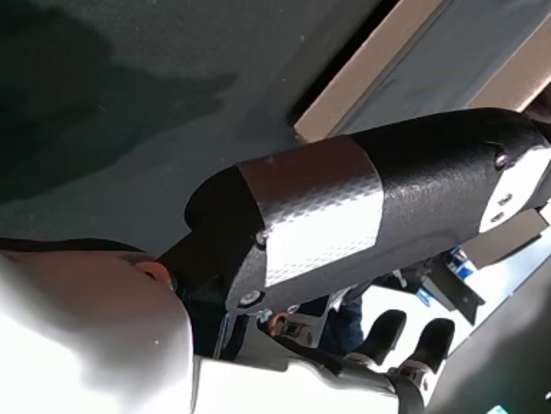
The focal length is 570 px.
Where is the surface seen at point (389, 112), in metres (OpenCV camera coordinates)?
(0.065, -0.053, 0.311)

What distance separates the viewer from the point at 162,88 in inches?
8.23

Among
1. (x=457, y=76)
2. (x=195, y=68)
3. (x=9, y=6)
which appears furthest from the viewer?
(x=457, y=76)

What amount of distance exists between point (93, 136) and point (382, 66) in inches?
6.71

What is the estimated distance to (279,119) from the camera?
33.7cm

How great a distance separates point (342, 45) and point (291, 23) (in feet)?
0.25

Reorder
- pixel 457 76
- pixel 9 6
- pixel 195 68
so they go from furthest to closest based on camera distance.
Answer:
1. pixel 457 76
2. pixel 195 68
3. pixel 9 6

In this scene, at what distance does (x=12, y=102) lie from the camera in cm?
15.8

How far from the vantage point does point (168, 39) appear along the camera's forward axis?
0.19 metres

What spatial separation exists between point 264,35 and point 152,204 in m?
0.11

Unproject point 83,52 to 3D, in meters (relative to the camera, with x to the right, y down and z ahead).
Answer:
(-0.054, -0.044, 0.162)

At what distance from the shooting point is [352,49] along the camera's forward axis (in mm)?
324

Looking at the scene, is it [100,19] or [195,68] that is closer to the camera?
[100,19]

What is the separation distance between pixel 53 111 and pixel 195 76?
0.06 m

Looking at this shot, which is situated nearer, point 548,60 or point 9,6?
point 9,6

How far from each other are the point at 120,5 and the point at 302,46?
0.13 metres

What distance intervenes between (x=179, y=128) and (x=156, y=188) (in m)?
0.05

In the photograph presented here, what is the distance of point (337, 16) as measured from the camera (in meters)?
0.27

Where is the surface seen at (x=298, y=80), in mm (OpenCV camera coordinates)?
(13, -69, 307)

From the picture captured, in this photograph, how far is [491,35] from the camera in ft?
0.93

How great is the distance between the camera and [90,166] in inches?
8.54

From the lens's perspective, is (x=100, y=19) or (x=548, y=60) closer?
(x=100, y=19)

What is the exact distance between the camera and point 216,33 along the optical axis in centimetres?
20.5
